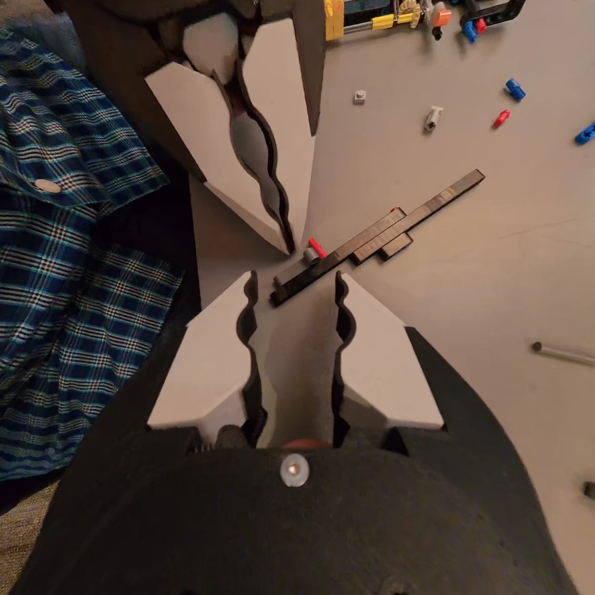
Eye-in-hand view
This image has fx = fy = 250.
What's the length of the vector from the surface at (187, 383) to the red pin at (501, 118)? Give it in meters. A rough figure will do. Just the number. 0.25
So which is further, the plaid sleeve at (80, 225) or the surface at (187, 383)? plaid sleeve at (80, 225)
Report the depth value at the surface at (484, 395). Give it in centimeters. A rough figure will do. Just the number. 14
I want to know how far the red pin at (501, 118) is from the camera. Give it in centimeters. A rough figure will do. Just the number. 17
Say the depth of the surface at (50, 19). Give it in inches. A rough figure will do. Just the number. 10
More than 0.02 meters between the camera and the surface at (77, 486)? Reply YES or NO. YES
